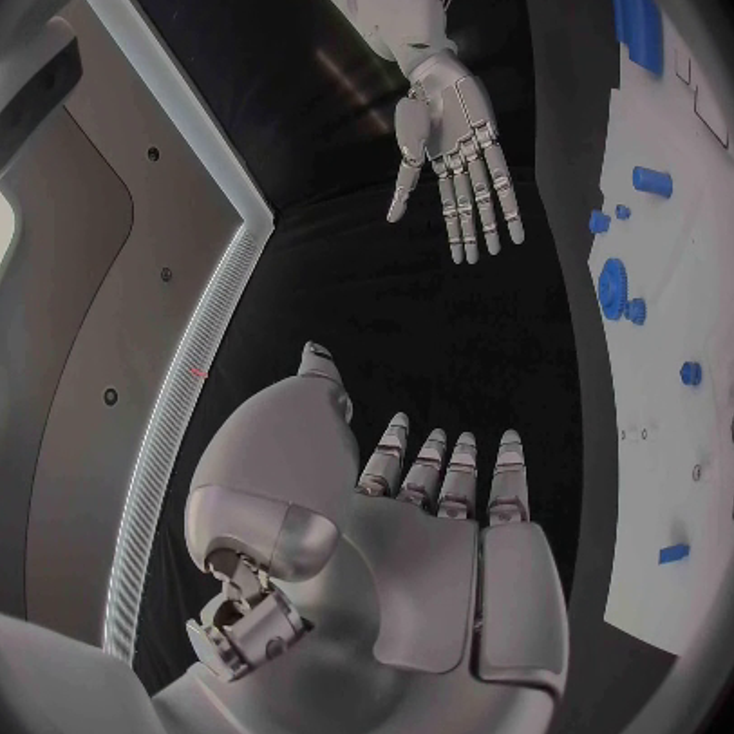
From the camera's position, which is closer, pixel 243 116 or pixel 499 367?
pixel 499 367

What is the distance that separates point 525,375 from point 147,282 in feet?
5.50

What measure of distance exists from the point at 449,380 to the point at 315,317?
63.4 cm

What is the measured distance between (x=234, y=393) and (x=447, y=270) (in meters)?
1.09

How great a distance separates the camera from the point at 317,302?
1.10 m

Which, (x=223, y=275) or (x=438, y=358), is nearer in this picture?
(x=438, y=358)

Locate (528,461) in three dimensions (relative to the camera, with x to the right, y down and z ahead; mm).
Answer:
(431, 204, 549)

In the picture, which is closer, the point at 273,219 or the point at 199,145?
the point at 199,145

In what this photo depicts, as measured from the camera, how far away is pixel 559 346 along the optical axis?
1.998ft

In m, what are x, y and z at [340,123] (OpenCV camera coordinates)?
(-0.124, -1.059, 1.048)

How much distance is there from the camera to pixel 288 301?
1198 mm

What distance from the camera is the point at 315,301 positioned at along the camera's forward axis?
1.11 meters

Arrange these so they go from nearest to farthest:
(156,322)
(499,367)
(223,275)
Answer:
(499,367) < (156,322) < (223,275)

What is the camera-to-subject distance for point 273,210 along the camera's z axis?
158.5cm

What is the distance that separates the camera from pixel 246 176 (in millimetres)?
1310

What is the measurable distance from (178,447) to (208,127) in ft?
5.20

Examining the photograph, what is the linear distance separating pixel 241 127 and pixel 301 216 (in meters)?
0.64

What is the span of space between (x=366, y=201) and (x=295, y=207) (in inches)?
25.00

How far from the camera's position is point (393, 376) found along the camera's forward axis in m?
0.81

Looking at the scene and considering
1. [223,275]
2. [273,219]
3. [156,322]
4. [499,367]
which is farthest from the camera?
[273,219]

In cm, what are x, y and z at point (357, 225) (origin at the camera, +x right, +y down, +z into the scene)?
(-4.7, -61.2, 121.0)

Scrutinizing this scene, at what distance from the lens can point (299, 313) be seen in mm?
1123

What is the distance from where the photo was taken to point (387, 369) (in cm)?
83.0
